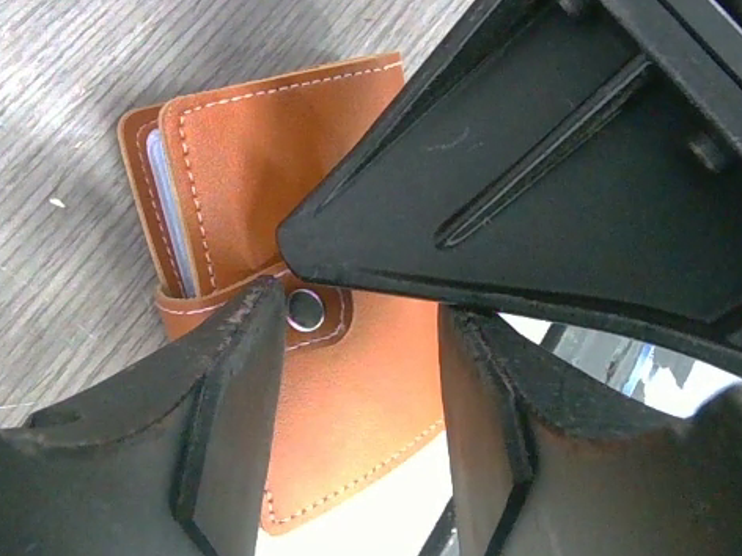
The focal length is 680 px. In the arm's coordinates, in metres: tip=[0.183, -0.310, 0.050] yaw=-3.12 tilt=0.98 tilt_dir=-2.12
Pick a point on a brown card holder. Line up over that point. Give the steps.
Brown card holder: pixel (261, 134)
Where the gripper would land: (259, 264)
Offset right in the image ~ -0.016 m
Offset up in the image ~ 0.034 m
Image right, in the arm's axes = (cos(yaw), sin(yaw)) = (cos(-3.12), sin(-3.12)) = (-1.000, -0.022)
Image up, in the arm's axes = (-sin(yaw), cos(yaw)) = (0.022, -1.000)
Move = offset right * image right + offset up * image up = -0.016 * (-1.000, -0.022) + 0.034 * (0.022, -1.000) = (0.017, -0.034) m
New position = tip + move = (0.183, -0.310) + (0.017, -0.034) = (0.200, -0.344) m
Length of the move = sqrt(0.017**2 + (-0.034)**2) = 0.038 m
Lined up to begin with (within 0.02 m)? 0.038 >= 0.02, so no
